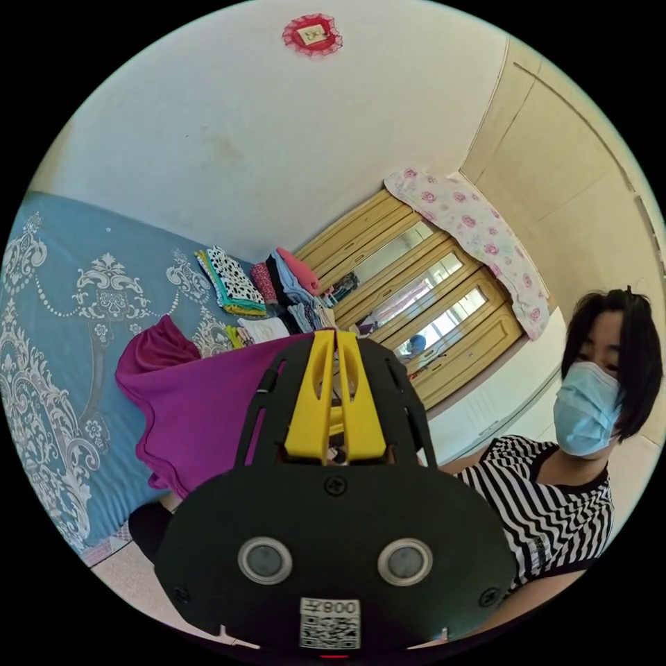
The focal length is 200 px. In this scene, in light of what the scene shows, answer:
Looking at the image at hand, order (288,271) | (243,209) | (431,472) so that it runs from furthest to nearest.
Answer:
(288,271), (243,209), (431,472)

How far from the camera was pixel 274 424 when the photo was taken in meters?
0.07

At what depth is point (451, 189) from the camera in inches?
54.27

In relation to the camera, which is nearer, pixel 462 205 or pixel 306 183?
pixel 306 183

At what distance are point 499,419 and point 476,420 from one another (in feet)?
0.97

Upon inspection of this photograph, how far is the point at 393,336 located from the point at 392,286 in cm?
44.4

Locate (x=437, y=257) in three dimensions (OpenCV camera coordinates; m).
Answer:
(0.946, -0.755, 1.567)

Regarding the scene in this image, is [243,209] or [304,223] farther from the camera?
[304,223]

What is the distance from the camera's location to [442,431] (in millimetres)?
1609

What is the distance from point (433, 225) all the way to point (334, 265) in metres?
1.04

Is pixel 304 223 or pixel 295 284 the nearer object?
pixel 295 284

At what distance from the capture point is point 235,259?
129.3 centimetres

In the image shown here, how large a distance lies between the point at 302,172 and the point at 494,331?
210.6 cm

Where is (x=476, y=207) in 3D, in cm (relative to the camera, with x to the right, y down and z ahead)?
(139.8, -129.5, 134.2)

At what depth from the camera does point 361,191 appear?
1525 mm

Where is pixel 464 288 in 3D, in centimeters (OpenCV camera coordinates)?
(121.2, -47.2, 155.6)

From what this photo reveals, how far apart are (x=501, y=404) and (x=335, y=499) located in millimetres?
2291

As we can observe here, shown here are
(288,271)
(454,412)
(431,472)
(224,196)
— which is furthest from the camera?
(454,412)

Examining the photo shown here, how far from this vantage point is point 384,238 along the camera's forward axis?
1.61 meters

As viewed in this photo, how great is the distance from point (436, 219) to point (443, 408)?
1770 millimetres

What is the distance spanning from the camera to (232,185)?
78.1 centimetres

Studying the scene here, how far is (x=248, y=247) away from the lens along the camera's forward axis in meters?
1.33

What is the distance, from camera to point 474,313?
61.34 inches
